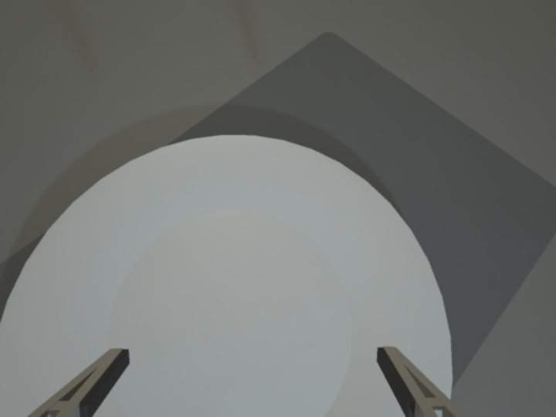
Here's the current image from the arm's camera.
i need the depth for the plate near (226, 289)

About 20.7 cm

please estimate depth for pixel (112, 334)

About 19.4 cm

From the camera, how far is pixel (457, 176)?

About 25.3 cm

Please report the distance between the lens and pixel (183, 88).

About 27.6 cm

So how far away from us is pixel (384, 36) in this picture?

About 31.2 cm

